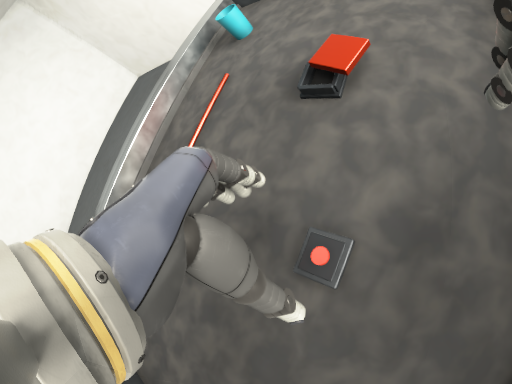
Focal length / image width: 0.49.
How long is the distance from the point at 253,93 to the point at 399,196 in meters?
0.327

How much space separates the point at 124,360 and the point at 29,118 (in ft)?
18.036

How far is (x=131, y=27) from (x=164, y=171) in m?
4.308

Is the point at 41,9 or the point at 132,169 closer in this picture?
the point at 132,169

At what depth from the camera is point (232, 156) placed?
16.44 inches

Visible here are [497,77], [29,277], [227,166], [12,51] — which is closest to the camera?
[29,277]

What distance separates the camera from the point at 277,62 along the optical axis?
17.54 inches

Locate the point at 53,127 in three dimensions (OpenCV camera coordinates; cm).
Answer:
(-395.2, -125.9, 364.1)

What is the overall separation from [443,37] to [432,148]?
0.667 feet

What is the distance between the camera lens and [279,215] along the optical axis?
0.321 meters

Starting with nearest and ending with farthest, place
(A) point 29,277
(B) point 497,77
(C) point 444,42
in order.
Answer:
(A) point 29,277 < (B) point 497,77 < (C) point 444,42

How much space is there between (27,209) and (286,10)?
5518mm

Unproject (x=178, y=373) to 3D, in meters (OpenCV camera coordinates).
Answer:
(-0.126, 0.295, 0.318)

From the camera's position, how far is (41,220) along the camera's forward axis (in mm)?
3727

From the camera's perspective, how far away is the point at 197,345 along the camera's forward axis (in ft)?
1.047

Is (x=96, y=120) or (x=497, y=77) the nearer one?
(x=497, y=77)

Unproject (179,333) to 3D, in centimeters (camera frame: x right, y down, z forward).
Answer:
(-12.4, 22.9, 34.7)

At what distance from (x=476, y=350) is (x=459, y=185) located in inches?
6.59

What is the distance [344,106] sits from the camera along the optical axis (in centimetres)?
31.9

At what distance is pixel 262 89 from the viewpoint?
1.440ft

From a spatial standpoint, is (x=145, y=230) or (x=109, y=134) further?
(x=109, y=134)

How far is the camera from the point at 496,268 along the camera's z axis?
5.89 inches

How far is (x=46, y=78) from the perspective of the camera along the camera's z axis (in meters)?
3.269
